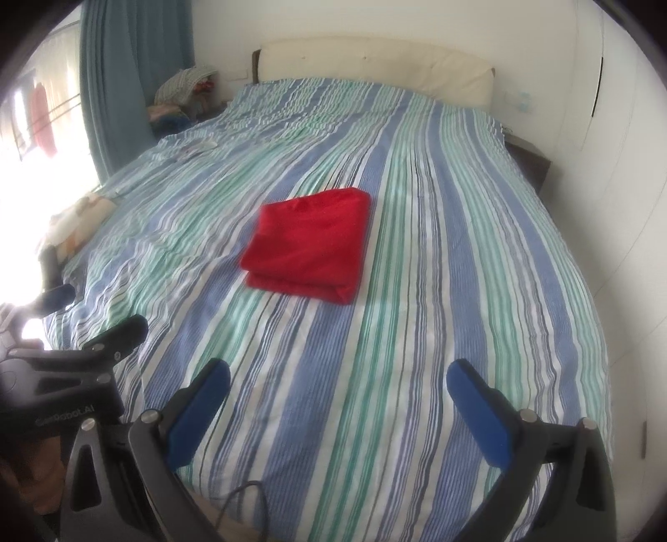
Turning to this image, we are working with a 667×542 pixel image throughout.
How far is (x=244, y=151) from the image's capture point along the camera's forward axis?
769mm

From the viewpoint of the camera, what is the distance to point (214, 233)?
0.469 meters

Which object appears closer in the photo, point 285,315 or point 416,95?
point 285,315

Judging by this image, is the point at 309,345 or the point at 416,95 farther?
the point at 416,95

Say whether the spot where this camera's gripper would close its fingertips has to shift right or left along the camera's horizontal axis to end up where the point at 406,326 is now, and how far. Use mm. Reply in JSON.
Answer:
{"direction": "right", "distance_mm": 94}

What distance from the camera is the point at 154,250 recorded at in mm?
441

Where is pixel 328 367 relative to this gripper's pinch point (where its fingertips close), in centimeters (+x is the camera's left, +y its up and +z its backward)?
(1.1, -6.1, -16.9)

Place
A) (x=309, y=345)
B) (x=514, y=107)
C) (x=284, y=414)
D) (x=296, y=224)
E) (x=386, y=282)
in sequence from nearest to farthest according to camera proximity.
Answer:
(x=284, y=414) → (x=309, y=345) → (x=386, y=282) → (x=296, y=224) → (x=514, y=107)

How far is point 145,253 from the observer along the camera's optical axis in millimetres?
436

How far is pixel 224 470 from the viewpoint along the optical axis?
21.4 centimetres

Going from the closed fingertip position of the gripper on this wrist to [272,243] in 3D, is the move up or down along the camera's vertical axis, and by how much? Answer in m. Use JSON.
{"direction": "up", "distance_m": 0.104}

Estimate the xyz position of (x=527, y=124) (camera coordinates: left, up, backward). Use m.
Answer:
(-1.366, 1.165, -1.162)

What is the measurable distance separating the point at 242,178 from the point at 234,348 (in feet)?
1.657

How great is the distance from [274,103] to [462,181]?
1.261 meters

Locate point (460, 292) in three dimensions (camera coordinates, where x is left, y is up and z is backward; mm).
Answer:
(-199, -9, -380)

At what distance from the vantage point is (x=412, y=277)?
39.1cm

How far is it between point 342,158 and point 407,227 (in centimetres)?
37.1

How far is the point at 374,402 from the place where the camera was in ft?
0.894

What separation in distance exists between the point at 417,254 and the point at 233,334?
320 mm

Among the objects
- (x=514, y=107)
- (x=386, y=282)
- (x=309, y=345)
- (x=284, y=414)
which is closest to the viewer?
(x=284, y=414)

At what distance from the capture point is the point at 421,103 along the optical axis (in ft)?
3.698

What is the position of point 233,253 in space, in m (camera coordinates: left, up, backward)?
(0.184, 0.059, -0.430)

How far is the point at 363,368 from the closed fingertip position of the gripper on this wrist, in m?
0.183

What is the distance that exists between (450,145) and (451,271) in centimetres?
76.1

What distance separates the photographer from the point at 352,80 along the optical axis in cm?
122.1

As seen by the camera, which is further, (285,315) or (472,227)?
(472,227)

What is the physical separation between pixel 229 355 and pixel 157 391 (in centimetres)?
12.3
